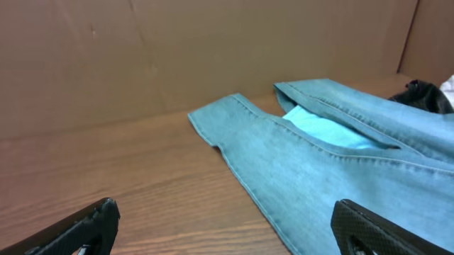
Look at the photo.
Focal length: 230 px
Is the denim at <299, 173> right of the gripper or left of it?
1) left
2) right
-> 2)
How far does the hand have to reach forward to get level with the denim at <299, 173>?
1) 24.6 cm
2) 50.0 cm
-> 1)
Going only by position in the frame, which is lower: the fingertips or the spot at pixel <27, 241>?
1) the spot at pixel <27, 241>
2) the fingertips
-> 1)
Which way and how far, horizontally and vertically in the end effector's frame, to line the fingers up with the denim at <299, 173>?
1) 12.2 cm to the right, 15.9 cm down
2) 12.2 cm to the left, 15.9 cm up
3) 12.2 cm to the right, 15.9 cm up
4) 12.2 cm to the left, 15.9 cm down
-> 1)
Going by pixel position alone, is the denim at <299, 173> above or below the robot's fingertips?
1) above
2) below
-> 1)
